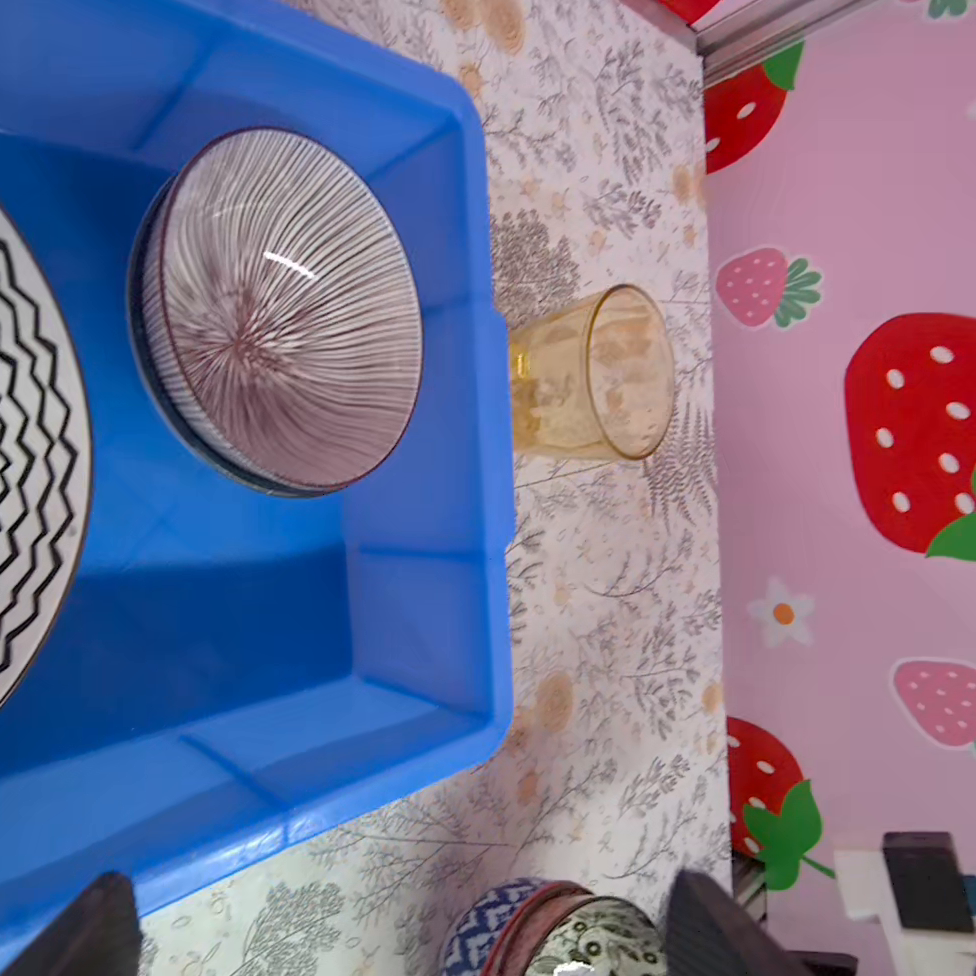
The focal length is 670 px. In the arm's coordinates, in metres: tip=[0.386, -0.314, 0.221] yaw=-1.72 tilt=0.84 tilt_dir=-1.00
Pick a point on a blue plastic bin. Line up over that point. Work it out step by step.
Blue plastic bin: at (270, 673)
Spot straight below the gripper: (44, 694)
Offset right in the image: about 0.094 m
Offset up in the image: about -0.003 m
Image right, in the arm's axes = (cos(yaw), sin(yaw)) = (cos(-1.72), sin(-1.72)) = (-0.149, -0.989)
Image up, in the arm's axes = (-sin(yaw), cos(yaw)) = (0.989, -0.149)
Move = offset right * image right + offset up * image up = 0.094 * (-0.149, -0.989) + (-0.003) * (0.989, -0.149) = (-0.017, -0.093) m
Target = tip + move = (0.386, -0.314) + (-0.017, -0.093) = (0.369, -0.407) m
Distance to move = sqrt((-0.017)^2 + (-0.093)^2) = 0.095 m
Already lined up (within 0.02 m)? 0.095 >= 0.02, so no
